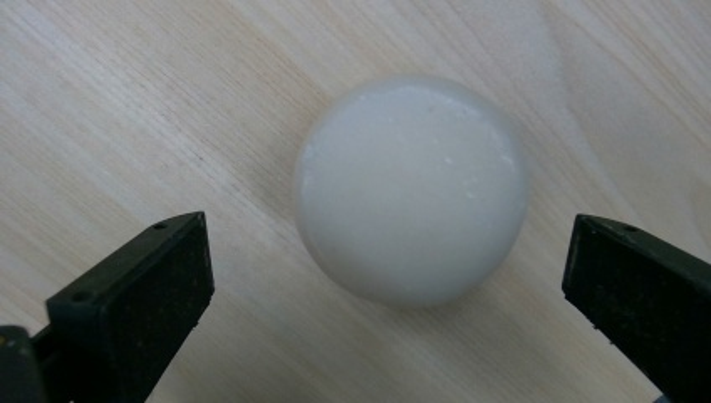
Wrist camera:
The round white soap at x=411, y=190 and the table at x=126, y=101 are 4 inches apart.
